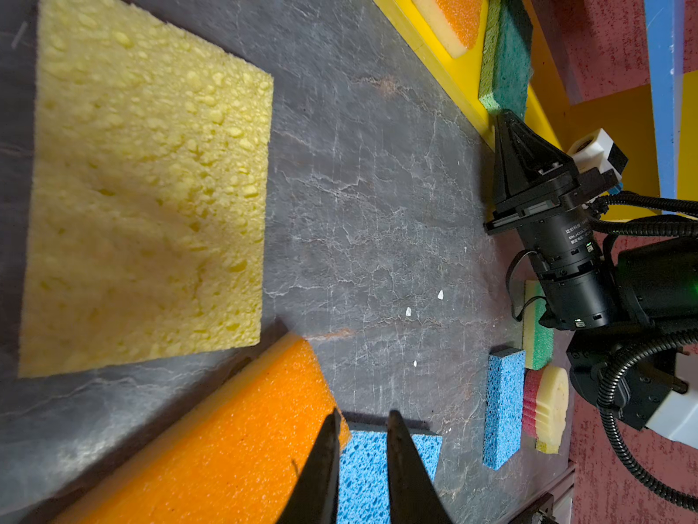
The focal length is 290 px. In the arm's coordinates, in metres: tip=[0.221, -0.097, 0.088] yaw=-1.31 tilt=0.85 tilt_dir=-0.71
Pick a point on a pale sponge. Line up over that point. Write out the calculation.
Pale sponge: pixel (144, 280)
Where the gripper would land: (269, 371)
Gap right in the picture ≈ -0.046 m
Gap up in the picture ≈ 0.043 m
Picture right, in the arm's axes = (cos(yaw), sin(yaw)) = (cos(-1.31), sin(-1.31)) = (0.258, -0.966)
Picture up, in the arm's axes = (-sin(yaw), cos(yaw)) = (0.966, 0.258)
Move = gap right × picture right + gap up × picture up = -0.046 × (0.258, -0.966) + 0.043 × (0.966, 0.258) = (0.030, 0.056) m
Goal = tip + move = (0.221, -0.097) + (0.030, 0.056) = (0.251, -0.041) m
Distance to move = √(0.030² + 0.056²) = 0.064 m
Already lined up (within 0.02 m)? 0.064 ≥ 0.02, so no
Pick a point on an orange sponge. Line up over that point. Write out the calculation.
Orange sponge: pixel (217, 470)
Where the gripper would land: (269, 371)
Gap right in the picture ≈ -0.023 m
Gap up in the picture ≈ -0.033 m
Picture right, in the arm's axes = (cos(yaw), sin(yaw)) = (cos(-1.31), sin(-1.31)) = (0.258, -0.966)
Picture up, in the arm's axes = (-sin(yaw), cos(yaw)) = (0.966, 0.258)
Move = gap right × picture right + gap up × picture up = -0.023 × (0.258, -0.966) + (-0.033) × (0.966, 0.258) = (-0.038, 0.014) m
Goal = tip + move = (0.221, -0.097) + (-0.038, 0.014) = (0.183, -0.083) m
Distance to move = √((-0.038)² + 0.014²) = 0.040 m
Already lined up (within 0.02 m)? 0.040 ≥ 0.02, so no
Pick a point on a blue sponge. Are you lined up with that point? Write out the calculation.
Blue sponge: pixel (504, 383)
Where the gripper would land: (269, 371)
Gap right in the picture ≈ 0.290 m
Gap up in the picture ≈ -0.091 m
Picture right, in the arm's axes = (cos(yaw), sin(yaw)) = (cos(-1.31), sin(-1.31)) = (0.258, -0.966)
Picture up, in the arm's axes = (-sin(yaw), cos(yaw)) = (0.966, 0.258)
Move = gap right × picture right + gap up × picture up = 0.290 × (0.258, -0.966) + (-0.091) × (0.966, 0.258) = (-0.013, -0.304) m
Goal = tip + move = (0.221, -0.097) + (-0.013, -0.304) = (0.208, -0.401) m
Distance to move = √((-0.013)² + (-0.304)²) = 0.304 m
Lined up (within 0.02 m)? 0.304 ≥ 0.02, so no
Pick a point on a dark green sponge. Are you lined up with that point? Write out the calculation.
Dark green sponge: pixel (508, 39)
Where the gripper would land: (269, 371)
Gap right in the picture ≈ 0.238 m
Gap up in the picture ≈ 0.244 m
Picture right, in the arm's axes = (cos(yaw), sin(yaw)) = (cos(-1.31), sin(-1.31)) = (0.258, -0.966)
Picture up, in the arm's axes = (-sin(yaw), cos(yaw)) = (0.966, 0.258)
Move = gap right × picture right + gap up × picture up = 0.238 × (0.258, -0.966) + 0.244 × (0.966, 0.258) = (0.297, -0.167) m
Goal = tip + move = (0.221, -0.097) + (0.297, -0.167) = (0.518, -0.264) m
Distance to move = √(0.297² + (-0.167)²) = 0.341 m
Lined up (within 0.02 m)? 0.341 ≥ 0.02, so no
